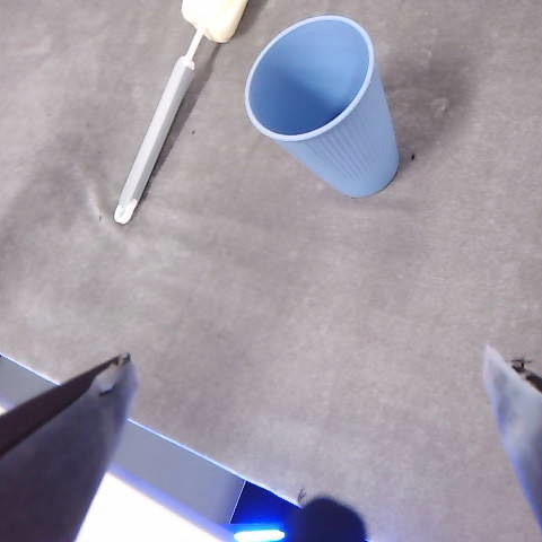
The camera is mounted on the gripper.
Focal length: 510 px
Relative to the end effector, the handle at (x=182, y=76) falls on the left.
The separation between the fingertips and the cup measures 10.6 inches.
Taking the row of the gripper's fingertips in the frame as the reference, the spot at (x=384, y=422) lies below it.
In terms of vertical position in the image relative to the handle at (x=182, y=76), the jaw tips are further down.
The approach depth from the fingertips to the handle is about 15.5 inches.
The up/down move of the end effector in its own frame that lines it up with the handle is 2.7 inches up.
